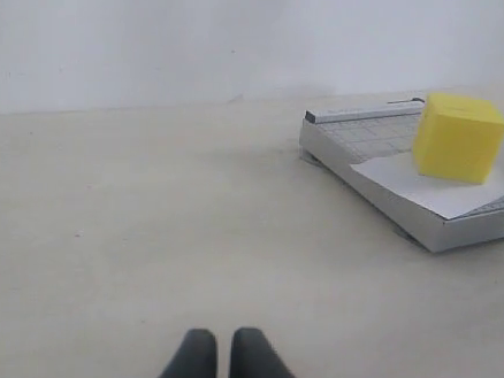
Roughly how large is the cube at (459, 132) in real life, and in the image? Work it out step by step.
Physical size: about 8.0 cm
Endpoints: (451, 178), (467, 97)
Size in pixels = sqrt((467 - 451)^2 + (178 - 97)^2) = 83 px
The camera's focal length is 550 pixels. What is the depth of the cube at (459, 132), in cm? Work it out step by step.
Depth = focal length * physical size / size in pixels = 550 * 8.0 / 83 = 53.0 cm
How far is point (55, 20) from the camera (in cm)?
59.3
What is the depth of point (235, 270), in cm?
43.7
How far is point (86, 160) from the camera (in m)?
0.56
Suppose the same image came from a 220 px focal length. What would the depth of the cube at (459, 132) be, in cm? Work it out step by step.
Depth = focal length * physical size / size in pixels = 220 * 8.0 / 83 = 21.2 cm
